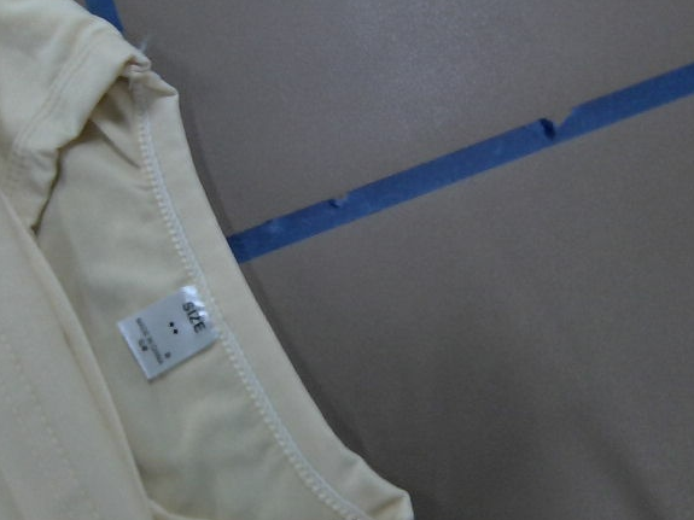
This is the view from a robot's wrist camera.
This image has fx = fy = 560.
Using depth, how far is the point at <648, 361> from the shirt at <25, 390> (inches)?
7.4in

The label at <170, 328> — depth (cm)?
17.8cm

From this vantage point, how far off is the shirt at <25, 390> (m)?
0.166m

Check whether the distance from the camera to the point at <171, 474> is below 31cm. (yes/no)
Yes

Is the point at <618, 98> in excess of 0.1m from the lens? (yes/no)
Yes

